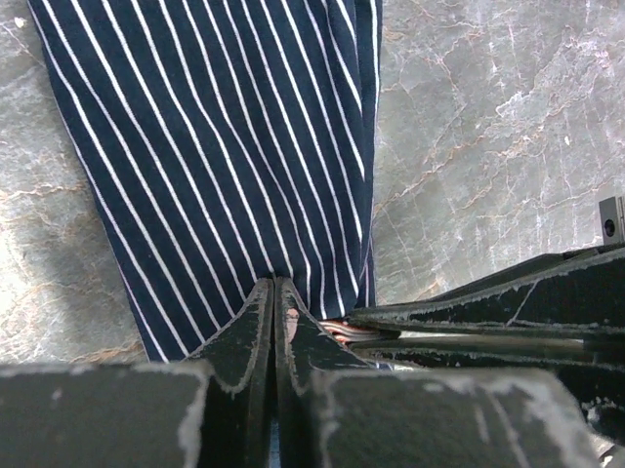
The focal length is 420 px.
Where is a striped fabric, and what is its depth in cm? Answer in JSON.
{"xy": [217, 92], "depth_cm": 13.5}
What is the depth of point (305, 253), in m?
0.16
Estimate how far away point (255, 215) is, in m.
0.15
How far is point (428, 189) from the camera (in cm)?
18.6
